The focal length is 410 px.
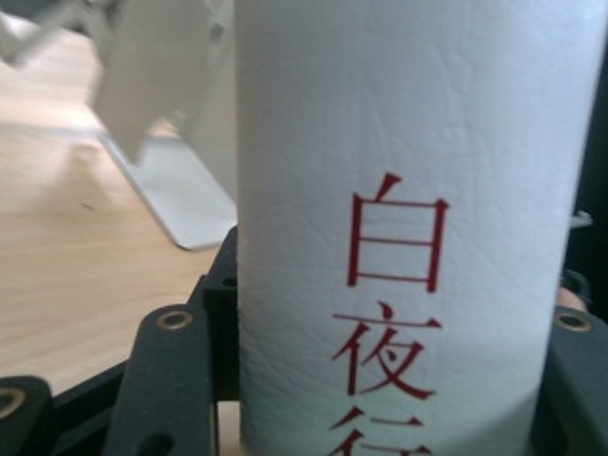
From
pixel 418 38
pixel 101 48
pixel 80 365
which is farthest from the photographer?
pixel 101 48

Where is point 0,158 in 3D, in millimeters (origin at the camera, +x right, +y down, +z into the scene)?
(-198, -45, 265)

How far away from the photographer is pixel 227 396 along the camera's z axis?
0.08 meters

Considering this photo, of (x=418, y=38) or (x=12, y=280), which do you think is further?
(x=12, y=280)

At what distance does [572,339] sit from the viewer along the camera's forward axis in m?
0.07

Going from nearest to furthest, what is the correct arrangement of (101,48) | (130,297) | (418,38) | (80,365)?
(418,38) → (80,365) → (130,297) → (101,48)

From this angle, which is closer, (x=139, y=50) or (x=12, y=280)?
(x=12, y=280)

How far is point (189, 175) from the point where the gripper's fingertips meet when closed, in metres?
0.28

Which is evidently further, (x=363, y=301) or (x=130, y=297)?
(x=130, y=297)

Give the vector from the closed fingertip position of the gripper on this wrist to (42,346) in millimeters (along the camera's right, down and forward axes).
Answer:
(-138, 52, 87)

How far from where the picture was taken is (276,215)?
0.06 m

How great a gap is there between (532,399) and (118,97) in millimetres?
303

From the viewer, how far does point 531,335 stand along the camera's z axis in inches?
2.43

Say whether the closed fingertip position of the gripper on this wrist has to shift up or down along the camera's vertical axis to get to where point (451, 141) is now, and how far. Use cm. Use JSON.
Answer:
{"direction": "up", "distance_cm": 1.8}

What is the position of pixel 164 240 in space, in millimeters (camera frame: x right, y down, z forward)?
(-101, 9, 297)

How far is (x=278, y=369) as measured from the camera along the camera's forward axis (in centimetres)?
6.6

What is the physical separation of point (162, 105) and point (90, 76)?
17.5cm

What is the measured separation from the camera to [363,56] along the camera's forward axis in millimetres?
51

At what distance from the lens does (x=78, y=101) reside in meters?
0.35

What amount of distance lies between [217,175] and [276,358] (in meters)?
0.33

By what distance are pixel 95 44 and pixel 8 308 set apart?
7.35 inches

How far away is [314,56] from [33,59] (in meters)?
0.41

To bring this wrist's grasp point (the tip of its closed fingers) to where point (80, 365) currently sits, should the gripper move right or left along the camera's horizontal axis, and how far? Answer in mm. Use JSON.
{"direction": "left", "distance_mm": 121}

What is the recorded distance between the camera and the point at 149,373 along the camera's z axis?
0.06m

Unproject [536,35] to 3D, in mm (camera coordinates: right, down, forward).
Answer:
(28, -23, 50)

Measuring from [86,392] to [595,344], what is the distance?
0.271 feet

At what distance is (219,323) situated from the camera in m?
0.08
